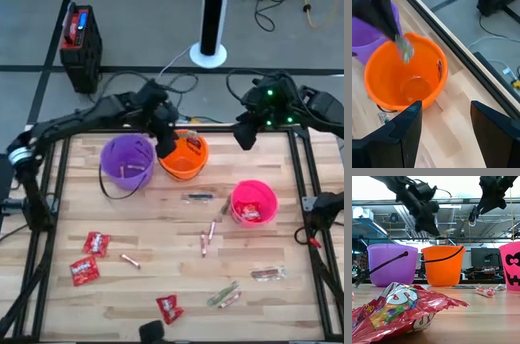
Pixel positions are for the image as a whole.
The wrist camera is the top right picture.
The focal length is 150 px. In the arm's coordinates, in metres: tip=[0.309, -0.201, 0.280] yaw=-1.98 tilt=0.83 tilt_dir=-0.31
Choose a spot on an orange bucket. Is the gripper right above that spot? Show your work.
Orange bucket: pixel (406, 70)
Going straight down, the gripper lands at: (452, 143)
Gap right in the image ≈ -0.112 m
Gap up in the image ≈ 0.175 m
Image right, in the arm's axes = (cos(yaw), sin(yaw)) = (cos(-1.98), sin(-1.98)) = (-0.398, -0.917)
Image up, in the arm's axes = (-sin(yaw), cos(yaw)) = (0.917, -0.398)
Move = gap right × image right + gap up × image up = -0.112 × (-0.398, -0.917) + 0.175 × (0.917, -0.398) = (0.205, 0.033) m
New position = tip + move = (0.309, -0.201) + (0.205, 0.033) = (0.514, -0.168) m
Length of the move = √(0.205² + 0.033²) = 0.208 m
Lined up (within 0.02 m)? 0.208 ≥ 0.02, so no
